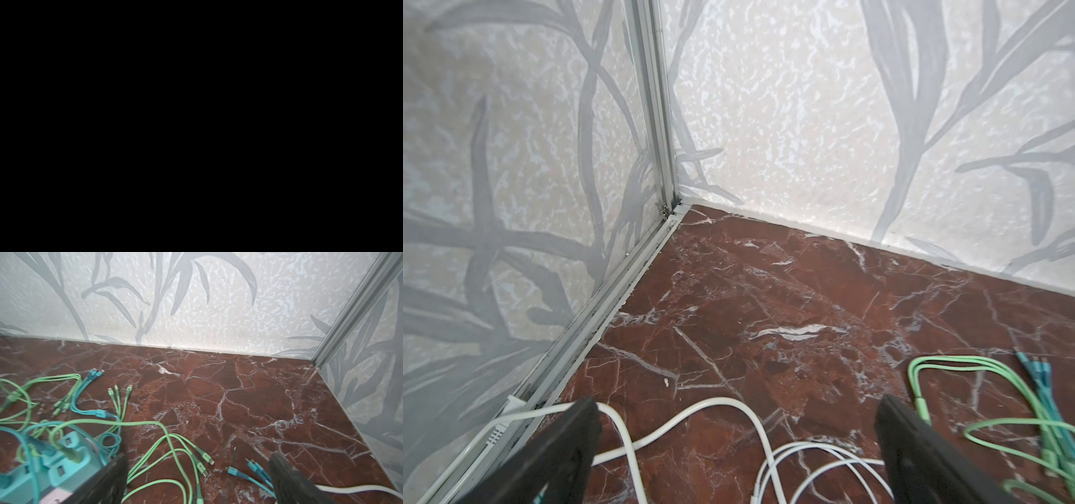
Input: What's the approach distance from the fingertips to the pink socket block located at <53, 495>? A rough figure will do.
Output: It's 4 centimetres.
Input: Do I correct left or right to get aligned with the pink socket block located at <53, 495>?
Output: The pink socket block located at <53, 495>? left.
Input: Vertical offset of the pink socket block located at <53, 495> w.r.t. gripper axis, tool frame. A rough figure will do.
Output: Target offset 13 centimetres down.
